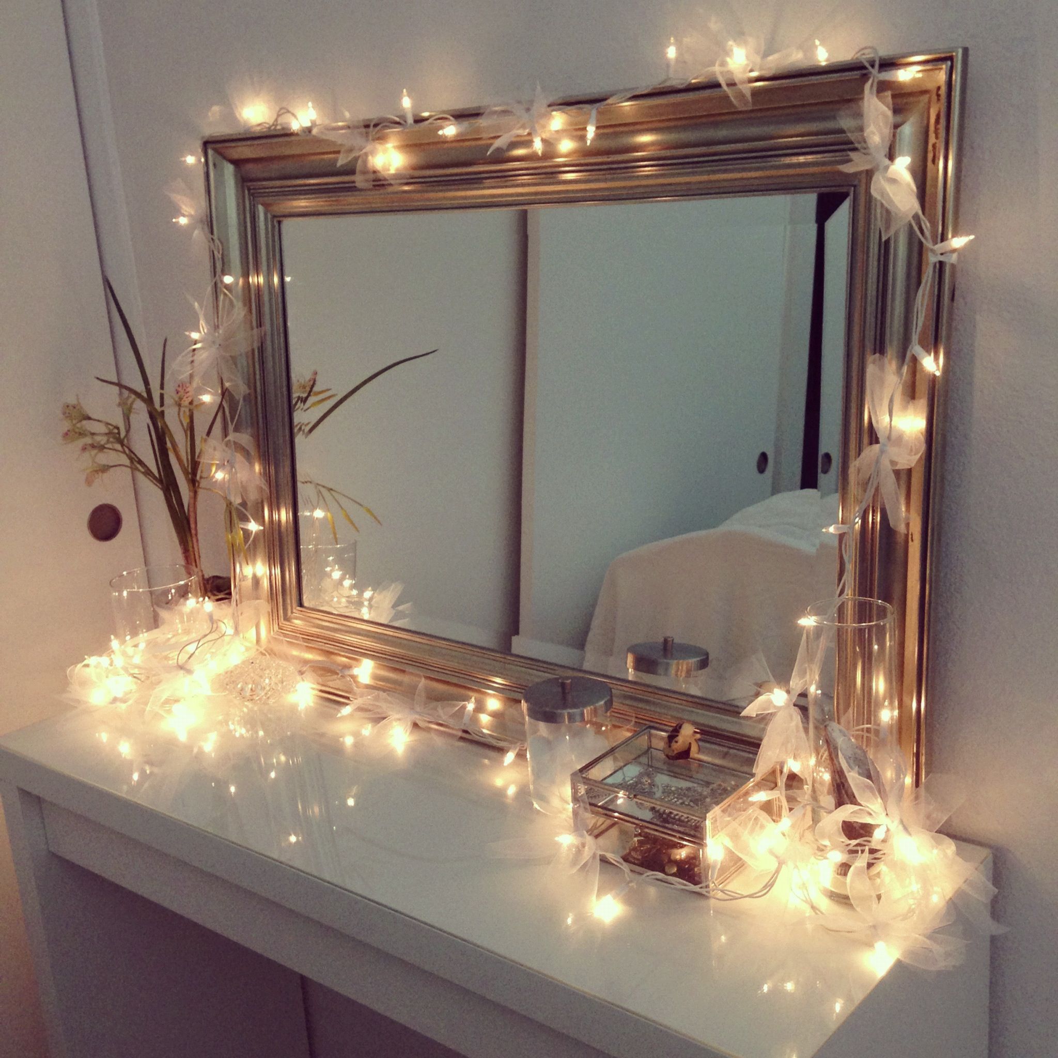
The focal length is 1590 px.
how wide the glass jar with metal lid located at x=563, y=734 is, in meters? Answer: Around 0.08 meters, I'd say.
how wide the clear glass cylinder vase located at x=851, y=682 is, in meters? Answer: Around 0.08 meters, I'd say.
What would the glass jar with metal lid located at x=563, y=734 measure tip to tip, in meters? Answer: Roughly 0.14 meters.
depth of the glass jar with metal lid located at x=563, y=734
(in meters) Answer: The glass jar with metal lid located at x=563, y=734 sits about 1.59 meters away.
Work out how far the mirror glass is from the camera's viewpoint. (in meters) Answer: About 1.64 meters from the camera.
